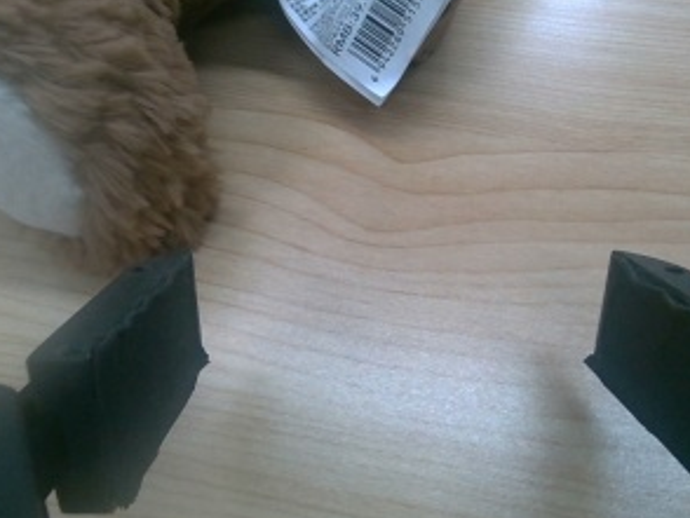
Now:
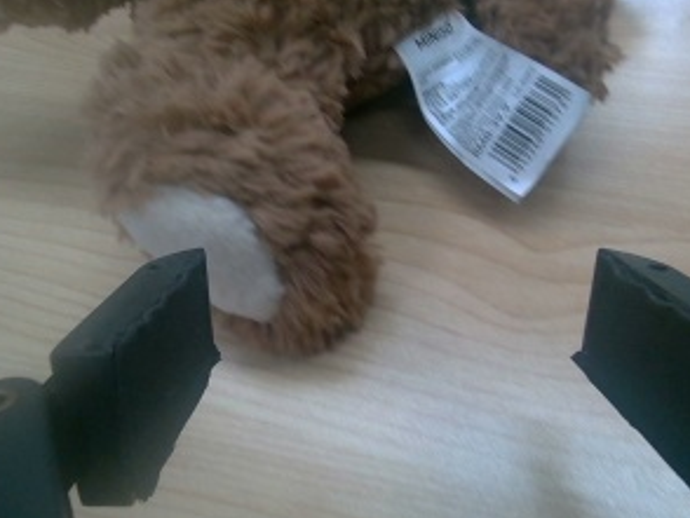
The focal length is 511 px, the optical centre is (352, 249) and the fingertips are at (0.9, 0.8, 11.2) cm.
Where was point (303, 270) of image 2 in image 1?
[101, 167]
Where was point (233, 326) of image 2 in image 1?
[42, 244]
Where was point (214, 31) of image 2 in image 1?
out of view
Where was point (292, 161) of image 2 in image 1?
[74, 28]
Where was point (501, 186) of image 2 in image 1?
[361, 87]
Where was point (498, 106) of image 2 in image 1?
out of view
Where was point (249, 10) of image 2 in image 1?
out of view
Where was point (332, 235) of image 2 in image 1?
[136, 125]
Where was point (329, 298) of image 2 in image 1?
[139, 203]
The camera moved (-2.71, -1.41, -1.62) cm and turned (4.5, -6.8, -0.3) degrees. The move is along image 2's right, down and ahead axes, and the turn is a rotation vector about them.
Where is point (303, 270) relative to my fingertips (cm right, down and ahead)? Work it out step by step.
In image 1: (101, 167)
Lens distortion: small
Without the rotation = (101, 167) rotated by (-4.5, 6.8, 0.3) degrees = (175, 210)
Shift in x = 175 - 303 = -128 px
Pixels from centre = 175 - 352 = -177 px
Depth = (focal length × move right - pixels from centre × move ahead) / shift = (511 × (-2.71) - (-177) × (-1.62)) / (-128) = (-1384.81 - 286.74) / (-128) = -1671.55 / (-128) = 13.1 cm
Right of the camera = (x - centre x) × depth / focal length = (303 - 352) × 13.1 / 511 = -1.3 cm
Down from the camera = (y - centre y) × depth / focal length = (270 - 249) × 13.1 / 511 = 0.5 cm
Offset = (right, down, depth) - fingertips = (-1.3, 0.5, 13.1) - (0.9, 0.8, 11.2) = (-2.2, -0.3, 1.9) cm
Between the fingers? no
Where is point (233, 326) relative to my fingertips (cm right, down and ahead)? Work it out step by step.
In image 1: (42, 244)
Lens distortion: small
Without the rotation = (42, 244) rotated by (-4.5, 6.8, 0.3) degrees = (119, 282)
Shift in x = 119 - 233 = -114 px
Pixels from centre = 119 - 352 = -233 px
Depth = (focal length × move right - pixels from centre × move ahead) / shift = (511 × (-2.71) - (-233) × (-1.62)) / (-114) = (-1384.81 - 377.46) / (-114) = -1762.27 / (-114) = 15.5 cm
Right of the camera = (x - centre x) × depth / focal length = (233 - 352) × 15.5 / 511 = -3.6 cm
Down from the camera = (y - centre y) × depth / focal length = (326 - 249) × 15.5 / 511 = 2.3 cm
Offset = (right, down, depth) - fingertips = (-3.6, 2.3, 15.5) - (0.9, 0.8, 11.2) = (-4.5, 1.5, 4.3) cm
Between the fingers? no
